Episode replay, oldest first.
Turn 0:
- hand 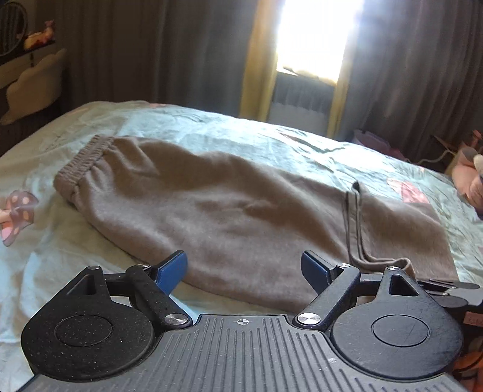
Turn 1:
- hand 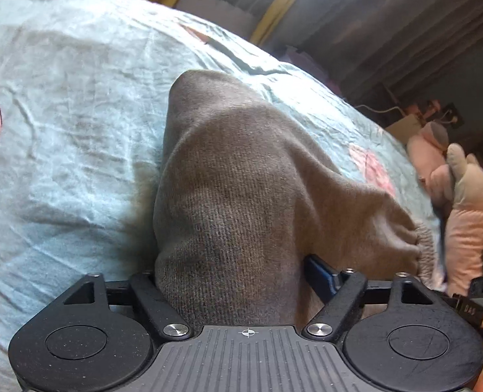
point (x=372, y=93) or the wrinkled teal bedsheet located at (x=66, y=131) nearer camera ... wrinkled teal bedsheet located at (x=66, y=131)
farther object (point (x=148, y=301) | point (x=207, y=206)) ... point (x=207, y=206)
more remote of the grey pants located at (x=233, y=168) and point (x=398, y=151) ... point (x=398, y=151)
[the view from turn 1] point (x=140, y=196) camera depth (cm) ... 13.9
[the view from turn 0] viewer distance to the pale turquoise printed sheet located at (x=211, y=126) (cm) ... 51.7
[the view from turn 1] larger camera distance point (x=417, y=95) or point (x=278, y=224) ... point (x=417, y=95)
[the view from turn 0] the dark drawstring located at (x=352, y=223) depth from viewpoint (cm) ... 32.8
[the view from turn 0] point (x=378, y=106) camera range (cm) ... 109.5
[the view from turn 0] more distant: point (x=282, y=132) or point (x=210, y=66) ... point (x=210, y=66)
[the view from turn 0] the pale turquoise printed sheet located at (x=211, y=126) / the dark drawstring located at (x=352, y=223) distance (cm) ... 37.5
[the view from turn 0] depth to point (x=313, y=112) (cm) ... 123.3
